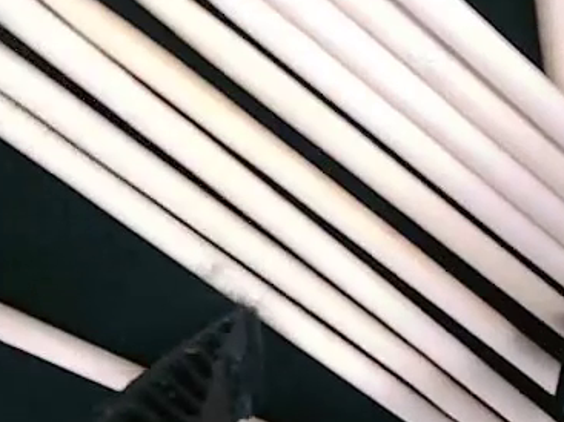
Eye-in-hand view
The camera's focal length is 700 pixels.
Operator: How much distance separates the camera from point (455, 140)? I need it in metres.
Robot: 0.117 meters
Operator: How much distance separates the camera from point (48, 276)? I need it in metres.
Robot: 0.129 meters
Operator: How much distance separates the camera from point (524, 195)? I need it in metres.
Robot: 0.121 meters
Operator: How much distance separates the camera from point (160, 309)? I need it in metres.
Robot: 0.132 meters
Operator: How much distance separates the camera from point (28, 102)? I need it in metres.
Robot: 0.115 meters
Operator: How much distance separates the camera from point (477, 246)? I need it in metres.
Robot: 0.125 meters
